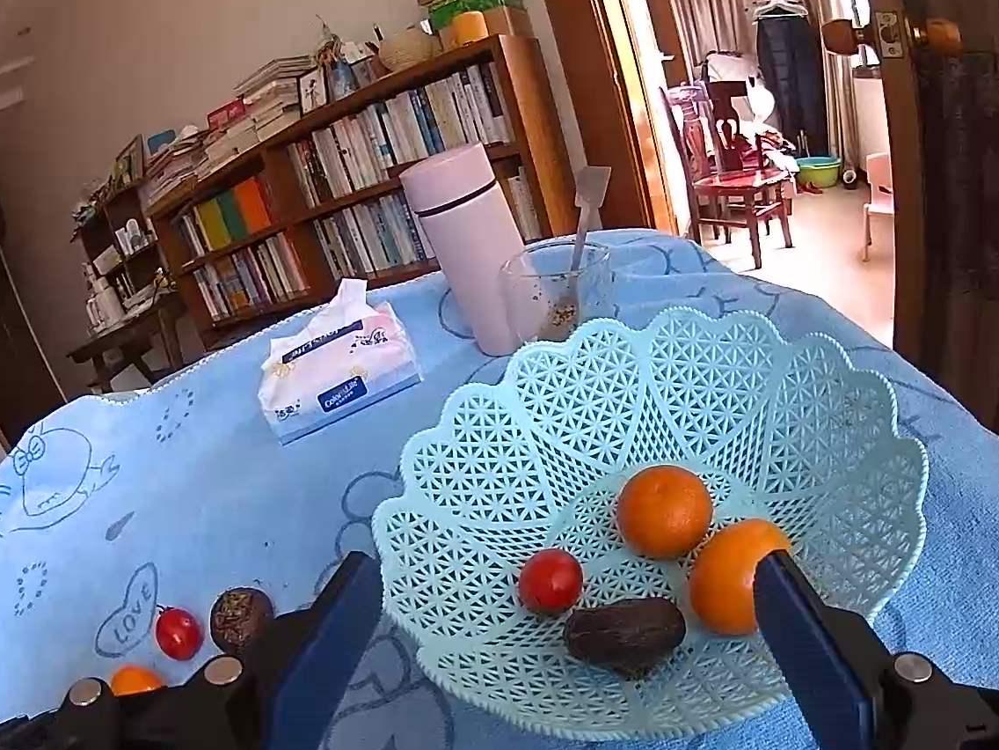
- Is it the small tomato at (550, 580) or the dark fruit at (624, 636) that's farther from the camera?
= small tomato
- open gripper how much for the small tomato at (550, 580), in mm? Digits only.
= 26
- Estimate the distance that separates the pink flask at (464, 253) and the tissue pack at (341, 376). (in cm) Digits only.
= 12.8
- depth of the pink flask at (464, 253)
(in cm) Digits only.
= 36.7
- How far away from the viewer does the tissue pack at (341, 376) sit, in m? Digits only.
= 0.379
